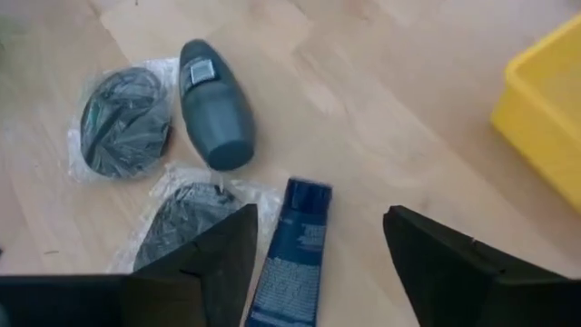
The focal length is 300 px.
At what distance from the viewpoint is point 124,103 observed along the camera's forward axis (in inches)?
9.09

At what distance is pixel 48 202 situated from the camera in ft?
0.770

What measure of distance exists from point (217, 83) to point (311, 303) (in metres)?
0.151

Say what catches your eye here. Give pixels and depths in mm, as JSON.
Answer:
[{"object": "dark blue tube", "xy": [295, 245], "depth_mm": 173}]

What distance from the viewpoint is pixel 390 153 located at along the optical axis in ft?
0.662

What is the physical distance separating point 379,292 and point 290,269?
2.26 inches

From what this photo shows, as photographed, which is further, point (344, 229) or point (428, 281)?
point (344, 229)

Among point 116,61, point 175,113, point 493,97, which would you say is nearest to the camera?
point 493,97

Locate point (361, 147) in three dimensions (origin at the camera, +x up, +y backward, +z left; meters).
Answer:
(0.014, -0.206, -0.048)

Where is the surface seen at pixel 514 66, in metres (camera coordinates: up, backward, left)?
(0.050, -0.146, -0.111)

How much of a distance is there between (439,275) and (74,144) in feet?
0.928

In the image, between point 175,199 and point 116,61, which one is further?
point 116,61

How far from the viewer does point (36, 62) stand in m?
0.279

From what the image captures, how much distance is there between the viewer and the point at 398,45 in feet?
0.730

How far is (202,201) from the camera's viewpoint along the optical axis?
8.16 inches

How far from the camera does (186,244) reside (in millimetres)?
73

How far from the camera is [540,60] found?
0.156 metres

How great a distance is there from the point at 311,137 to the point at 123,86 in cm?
16.0
